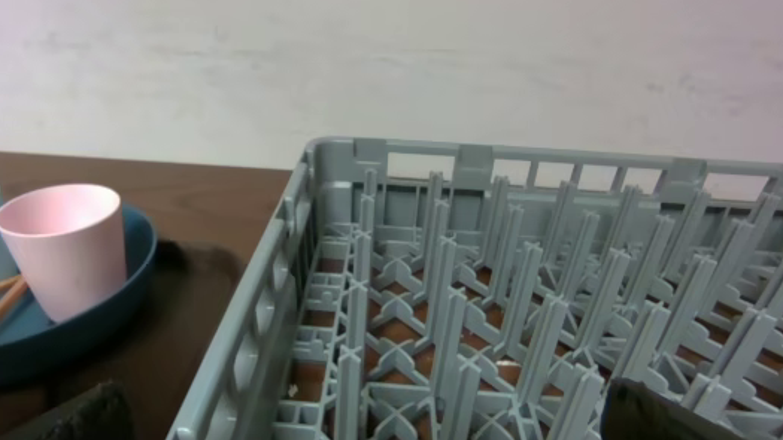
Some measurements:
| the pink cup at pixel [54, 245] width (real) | 0.069 m |
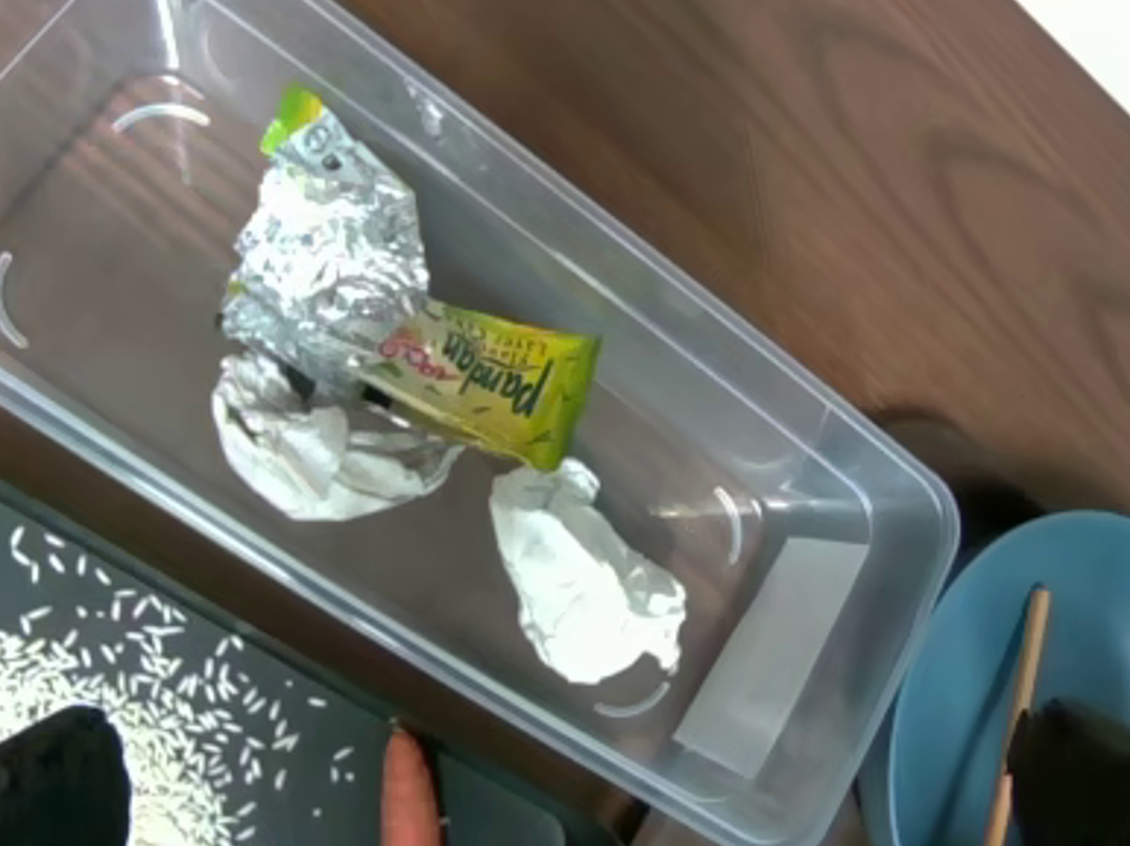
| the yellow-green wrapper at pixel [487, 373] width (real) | 0.068 m |
